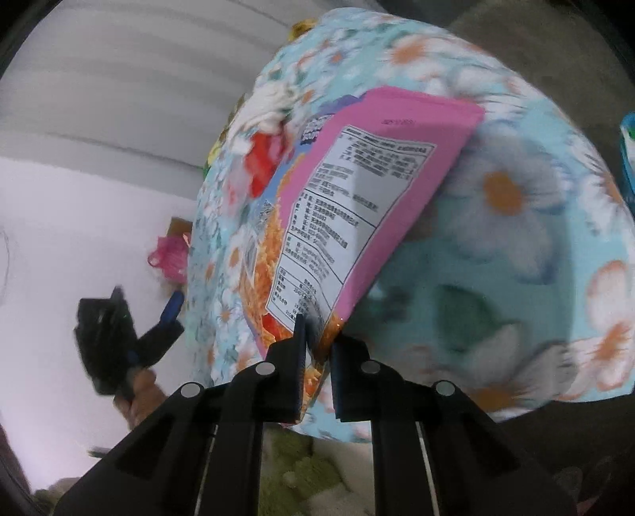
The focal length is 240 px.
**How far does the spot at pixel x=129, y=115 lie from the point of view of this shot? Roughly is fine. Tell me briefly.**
Depth: 781 mm.

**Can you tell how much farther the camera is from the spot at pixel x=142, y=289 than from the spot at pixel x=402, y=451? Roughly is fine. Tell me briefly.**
Close to 1241 mm.

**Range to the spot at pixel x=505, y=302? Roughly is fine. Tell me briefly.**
Looks like 73 mm.

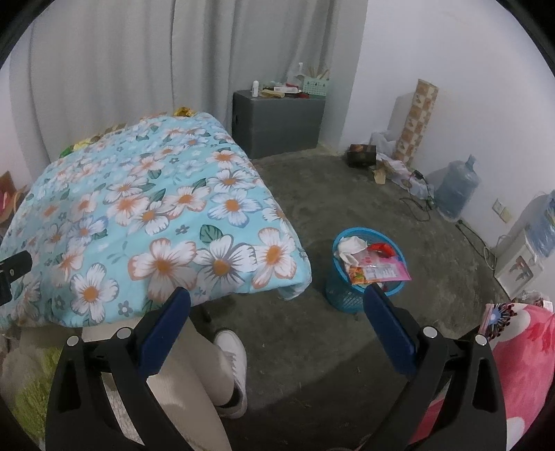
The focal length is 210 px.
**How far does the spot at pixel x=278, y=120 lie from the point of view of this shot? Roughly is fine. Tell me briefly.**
Depth: 1199 mm.

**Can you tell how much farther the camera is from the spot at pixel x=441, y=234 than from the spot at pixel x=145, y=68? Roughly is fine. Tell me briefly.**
Close to 284 mm.

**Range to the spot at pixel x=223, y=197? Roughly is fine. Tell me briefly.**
Looks like 267 mm.

